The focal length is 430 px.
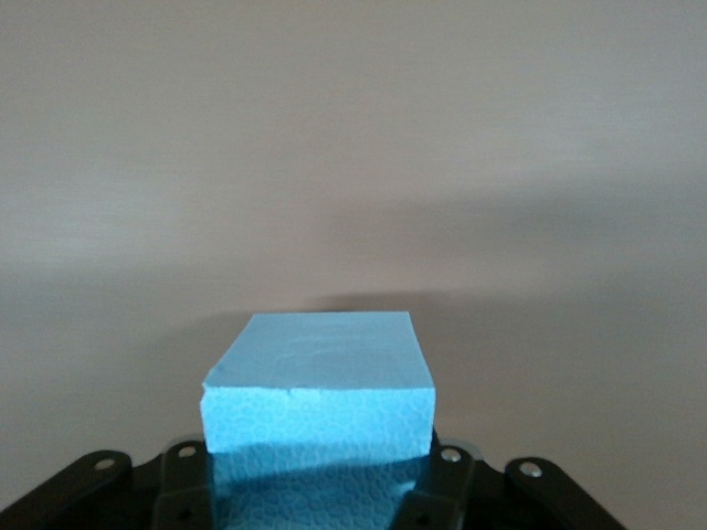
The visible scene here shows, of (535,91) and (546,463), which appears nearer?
(546,463)

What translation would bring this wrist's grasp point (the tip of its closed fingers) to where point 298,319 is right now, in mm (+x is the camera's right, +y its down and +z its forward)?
(-12, -43, 0)

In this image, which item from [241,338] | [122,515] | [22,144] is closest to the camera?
[122,515]

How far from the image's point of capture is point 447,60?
0.621 ft

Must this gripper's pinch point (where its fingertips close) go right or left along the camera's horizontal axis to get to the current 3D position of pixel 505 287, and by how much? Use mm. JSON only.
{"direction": "right", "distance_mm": 81}

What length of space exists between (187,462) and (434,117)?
0.164 m

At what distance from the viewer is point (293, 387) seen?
0.112 m

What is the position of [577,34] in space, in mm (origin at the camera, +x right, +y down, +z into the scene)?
(99, -106, 190)

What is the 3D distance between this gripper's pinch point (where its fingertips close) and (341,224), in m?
0.089

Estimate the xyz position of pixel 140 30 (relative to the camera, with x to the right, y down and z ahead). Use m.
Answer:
(-0.093, -0.103, 0.182)

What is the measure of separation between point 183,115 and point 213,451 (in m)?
0.142

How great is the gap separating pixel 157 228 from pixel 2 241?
0.225ft

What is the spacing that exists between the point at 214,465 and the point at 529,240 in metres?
0.161

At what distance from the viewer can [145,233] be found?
192mm

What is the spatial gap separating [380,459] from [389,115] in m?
0.142

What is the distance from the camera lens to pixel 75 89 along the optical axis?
0.183 metres

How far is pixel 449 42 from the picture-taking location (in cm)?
18.8

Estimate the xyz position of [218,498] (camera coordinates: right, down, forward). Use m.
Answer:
(-0.037, 0.062, 0.114)

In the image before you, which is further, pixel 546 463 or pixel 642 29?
pixel 642 29

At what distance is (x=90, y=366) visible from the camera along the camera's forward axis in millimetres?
198

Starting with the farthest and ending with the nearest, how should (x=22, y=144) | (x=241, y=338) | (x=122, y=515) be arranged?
(x=22, y=144) → (x=241, y=338) → (x=122, y=515)

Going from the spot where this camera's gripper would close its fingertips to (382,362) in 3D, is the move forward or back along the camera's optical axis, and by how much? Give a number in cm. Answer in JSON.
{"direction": "back", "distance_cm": 3.6}

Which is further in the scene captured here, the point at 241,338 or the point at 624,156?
the point at 624,156

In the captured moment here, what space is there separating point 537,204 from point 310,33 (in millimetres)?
128

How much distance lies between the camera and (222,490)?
0.381 ft

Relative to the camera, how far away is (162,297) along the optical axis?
196 mm

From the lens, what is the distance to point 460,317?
0.667 ft
